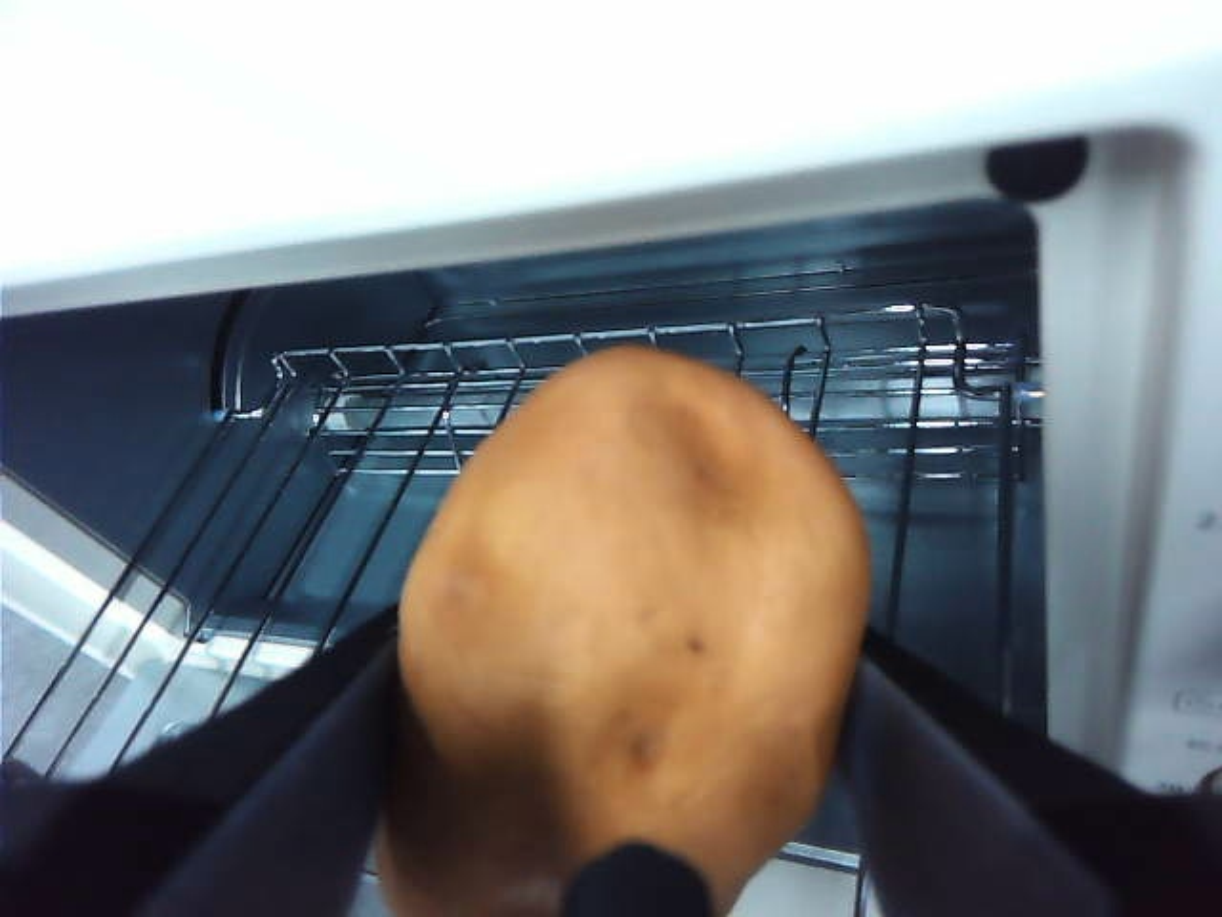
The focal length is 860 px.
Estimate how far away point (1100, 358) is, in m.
0.087
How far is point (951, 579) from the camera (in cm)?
23.9
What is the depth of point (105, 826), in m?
0.061
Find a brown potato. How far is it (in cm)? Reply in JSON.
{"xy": [634, 602], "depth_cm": 9.1}
